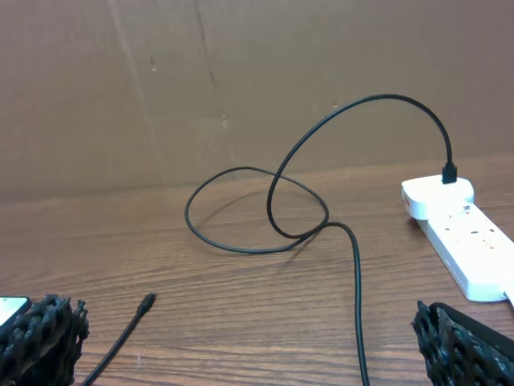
The white power strip at (496, 272) sideways from the fingers: how far? [inches] Use signs: + is right.
8.2

If the gripper moves 9 inches in the direction it points, is it still short of the white power strip at (496, 272), or not? Reply YES or NO.
NO

